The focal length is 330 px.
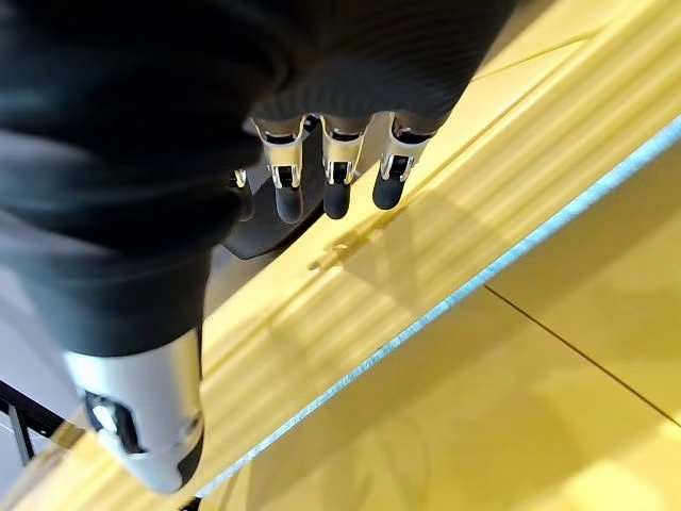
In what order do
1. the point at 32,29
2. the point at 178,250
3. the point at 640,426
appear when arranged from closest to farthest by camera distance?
the point at 32,29 < the point at 178,250 < the point at 640,426

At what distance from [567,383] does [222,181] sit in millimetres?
401

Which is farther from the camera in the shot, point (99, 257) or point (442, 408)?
point (442, 408)

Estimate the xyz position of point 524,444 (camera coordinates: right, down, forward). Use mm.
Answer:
(195, 169, 329)

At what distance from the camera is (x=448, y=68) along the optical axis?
7.9 cm

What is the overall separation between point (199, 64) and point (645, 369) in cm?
40.6

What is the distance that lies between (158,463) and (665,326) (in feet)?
1.364

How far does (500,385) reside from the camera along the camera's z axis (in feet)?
1.277

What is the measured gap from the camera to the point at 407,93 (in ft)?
0.278

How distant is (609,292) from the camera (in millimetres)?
366

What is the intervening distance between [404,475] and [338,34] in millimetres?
454

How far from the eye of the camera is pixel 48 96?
0.042 m

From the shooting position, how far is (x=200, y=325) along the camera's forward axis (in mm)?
83

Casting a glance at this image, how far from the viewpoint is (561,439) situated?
30.8 cm

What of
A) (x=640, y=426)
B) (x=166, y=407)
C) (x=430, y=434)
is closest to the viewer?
(x=166, y=407)

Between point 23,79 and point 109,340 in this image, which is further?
point 109,340

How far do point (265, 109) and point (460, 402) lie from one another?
42.5cm

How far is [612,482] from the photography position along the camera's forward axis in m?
0.260

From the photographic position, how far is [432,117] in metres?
0.100

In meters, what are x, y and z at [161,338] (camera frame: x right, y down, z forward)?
(-0.036, 0.015, 0.075)

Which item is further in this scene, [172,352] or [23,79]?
[172,352]

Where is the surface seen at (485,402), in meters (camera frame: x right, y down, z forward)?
(0.187, 0.152, 0.390)

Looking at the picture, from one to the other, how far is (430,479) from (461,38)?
422 mm
